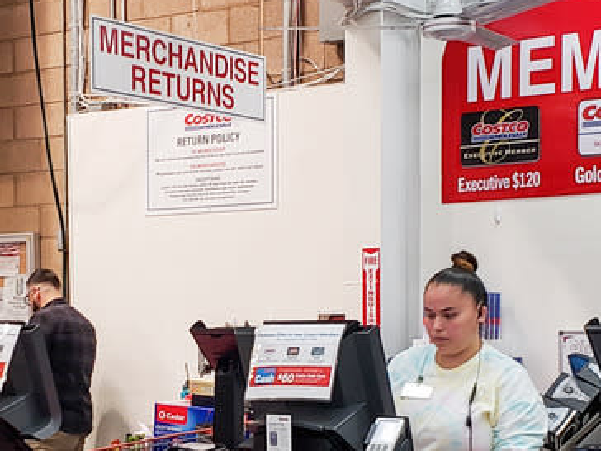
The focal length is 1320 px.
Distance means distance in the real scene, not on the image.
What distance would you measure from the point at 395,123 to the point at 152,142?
5.22ft

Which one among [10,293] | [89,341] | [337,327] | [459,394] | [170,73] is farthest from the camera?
[10,293]

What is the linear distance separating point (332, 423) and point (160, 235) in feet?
13.3

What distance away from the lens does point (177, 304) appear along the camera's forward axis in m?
7.22

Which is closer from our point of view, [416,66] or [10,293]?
[416,66]

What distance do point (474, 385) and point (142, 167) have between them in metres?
3.70

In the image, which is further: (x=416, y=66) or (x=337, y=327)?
(x=416, y=66)

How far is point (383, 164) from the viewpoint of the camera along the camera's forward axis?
20.9ft

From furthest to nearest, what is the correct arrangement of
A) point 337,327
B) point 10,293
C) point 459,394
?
point 10,293, point 459,394, point 337,327

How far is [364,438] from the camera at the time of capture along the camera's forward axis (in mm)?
3442

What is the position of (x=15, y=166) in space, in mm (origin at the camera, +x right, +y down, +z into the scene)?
(-1784, -371, 8328)

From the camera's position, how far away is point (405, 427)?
3382mm

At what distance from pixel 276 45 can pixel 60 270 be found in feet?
6.60

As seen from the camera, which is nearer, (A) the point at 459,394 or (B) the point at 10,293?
(A) the point at 459,394

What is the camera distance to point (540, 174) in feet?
19.9

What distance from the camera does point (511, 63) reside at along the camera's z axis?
20.2 ft

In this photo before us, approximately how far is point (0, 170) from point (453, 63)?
11.1 ft

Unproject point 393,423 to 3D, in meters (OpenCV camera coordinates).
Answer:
(0.24, 0.51, 3.36)

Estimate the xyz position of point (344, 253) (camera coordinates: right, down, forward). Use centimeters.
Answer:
(22, 14, 660)

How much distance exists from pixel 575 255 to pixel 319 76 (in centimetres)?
189

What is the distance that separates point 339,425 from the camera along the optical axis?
338 centimetres

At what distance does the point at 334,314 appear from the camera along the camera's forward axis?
654 centimetres

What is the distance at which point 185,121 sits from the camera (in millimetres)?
7231
